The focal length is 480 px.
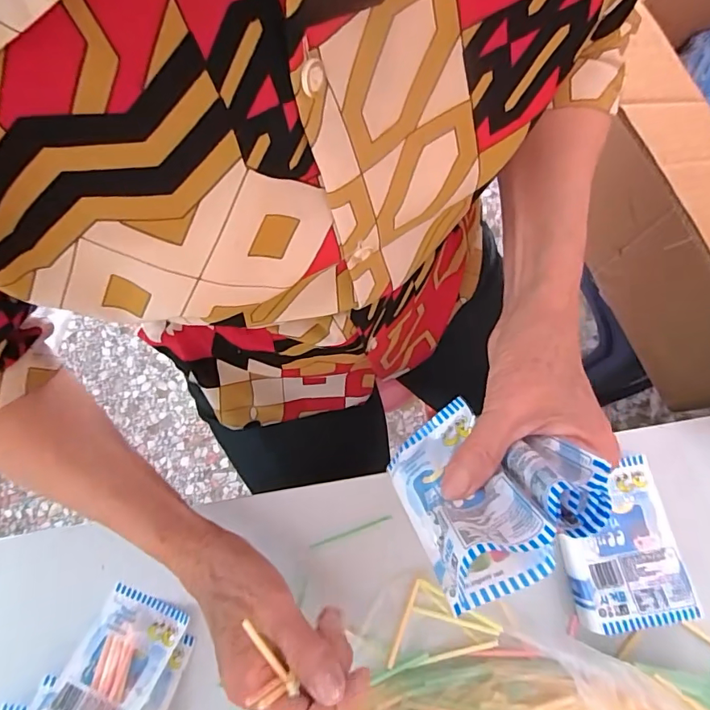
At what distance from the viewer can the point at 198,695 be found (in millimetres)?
335

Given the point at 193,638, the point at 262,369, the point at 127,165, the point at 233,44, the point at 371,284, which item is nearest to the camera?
the point at 233,44

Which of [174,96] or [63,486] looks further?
[63,486]

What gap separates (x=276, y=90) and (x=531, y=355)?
0.17 m

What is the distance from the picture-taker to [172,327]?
1.334 ft

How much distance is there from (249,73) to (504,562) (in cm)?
22.3

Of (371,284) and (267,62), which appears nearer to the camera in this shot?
(267,62)

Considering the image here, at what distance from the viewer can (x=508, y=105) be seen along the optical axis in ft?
0.75

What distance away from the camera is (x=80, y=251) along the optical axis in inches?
8.53

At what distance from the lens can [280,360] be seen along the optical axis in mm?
398

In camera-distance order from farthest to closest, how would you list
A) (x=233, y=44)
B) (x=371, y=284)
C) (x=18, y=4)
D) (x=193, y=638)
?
1. (x=193, y=638)
2. (x=371, y=284)
3. (x=233, y=44)
4. (x=18, y=4)

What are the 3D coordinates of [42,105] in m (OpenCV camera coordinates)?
(-0.113, -0.091, 0.171)

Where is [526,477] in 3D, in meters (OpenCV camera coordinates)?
(0.078, 0.055, 0.221)

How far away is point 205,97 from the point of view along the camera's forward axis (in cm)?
18.4

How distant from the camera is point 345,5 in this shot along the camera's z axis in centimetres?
17.8

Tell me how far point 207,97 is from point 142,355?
1022 millimetres

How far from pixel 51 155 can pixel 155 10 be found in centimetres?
7.0

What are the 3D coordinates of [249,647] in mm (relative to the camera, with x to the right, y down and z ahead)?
(-56, 155, 258)

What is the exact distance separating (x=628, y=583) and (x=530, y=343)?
7.80 inches

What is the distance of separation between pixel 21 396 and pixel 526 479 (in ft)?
1.00

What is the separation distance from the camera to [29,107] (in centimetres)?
17.0

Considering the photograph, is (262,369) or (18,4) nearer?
(18,4)

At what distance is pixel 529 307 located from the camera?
264 mm
